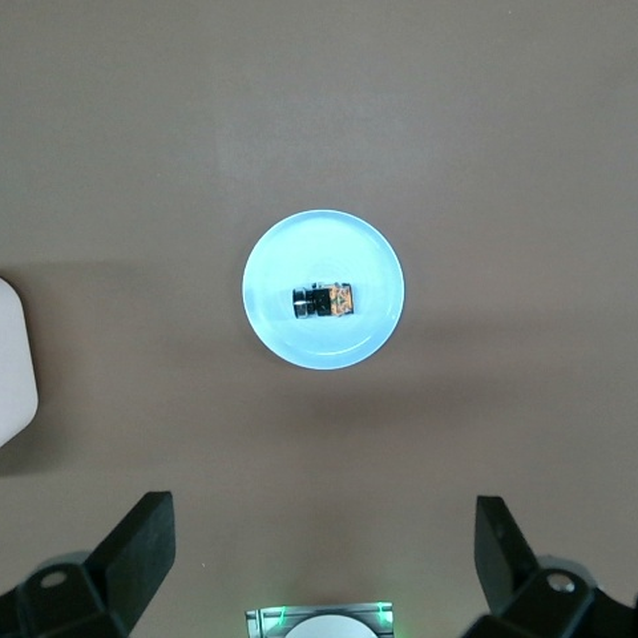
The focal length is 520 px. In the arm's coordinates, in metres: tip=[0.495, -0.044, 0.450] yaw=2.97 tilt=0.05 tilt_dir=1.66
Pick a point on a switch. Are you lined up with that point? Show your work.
Switch: at (326, 303)
Spot straight below the gripper: (345, 311)
Gap right in the image ≈ -0.021 m
Gap up in the image ≈ 0.009 m
Image right, in the arm's axes = (cos(yaw), sin(yaw)) = (cos(2.97), sin(2.97)) = (-0.985, 0.171)
Image up, in the arm's axes = (-sin(yaw), cos(yaw)) = (-0.171, -0.985)
Move = gap right × image right + gap up × image up = -0.021 × (-0.985, 0.171) + 0.009 × (-0.171, -0.985) = (0.019, -0.012) m
Target = tip + move = (0.495, -0.044) + (0.019, -0.012) = (0.514, -0.056) m
Length of the move = √(0.019² + (-0.012)²) = 0.022 m
Lined up (within 0.02 m)? 0.022 ≥ 0.02, so no
